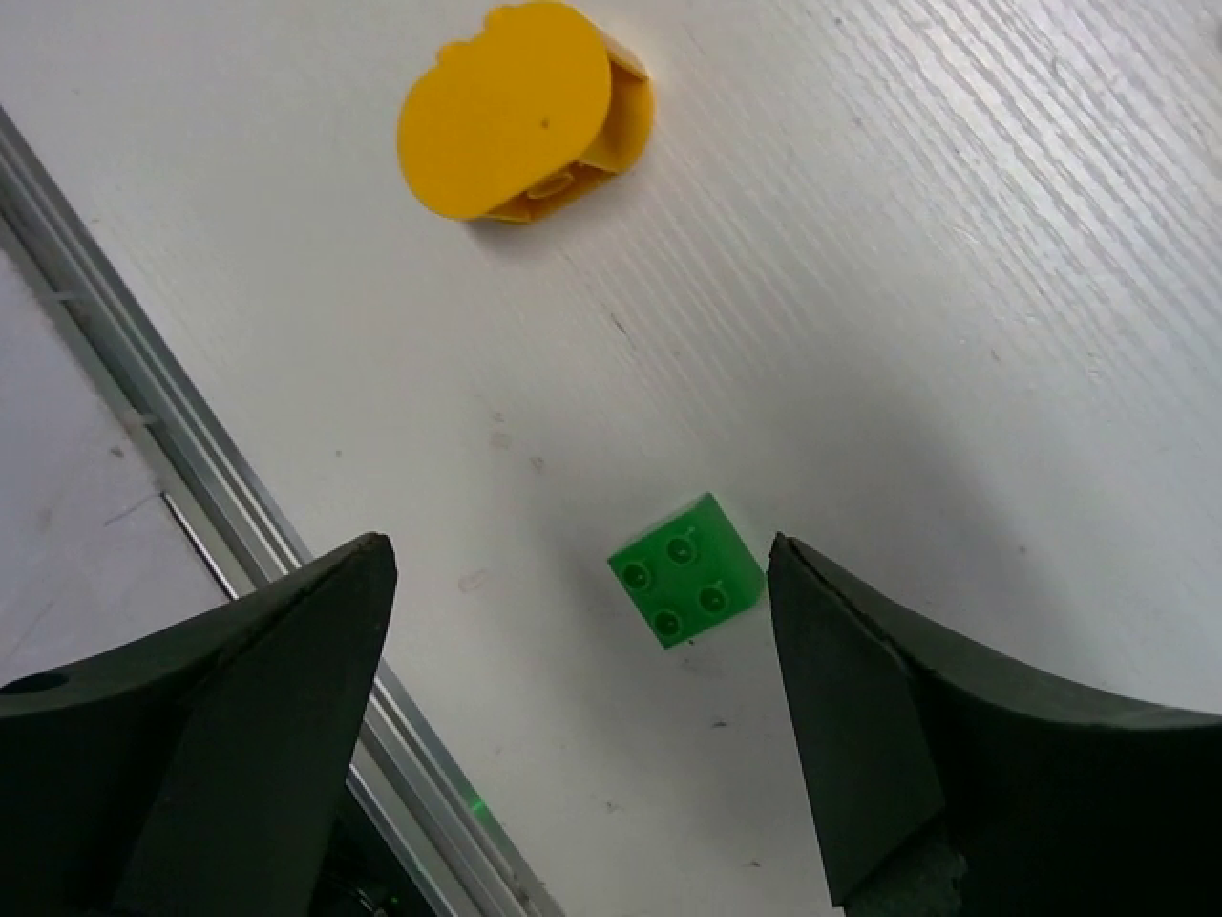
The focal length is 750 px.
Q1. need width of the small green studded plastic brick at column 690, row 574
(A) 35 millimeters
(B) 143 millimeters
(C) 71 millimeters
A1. (A)

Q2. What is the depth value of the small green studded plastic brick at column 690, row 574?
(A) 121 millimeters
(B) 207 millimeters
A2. (B)

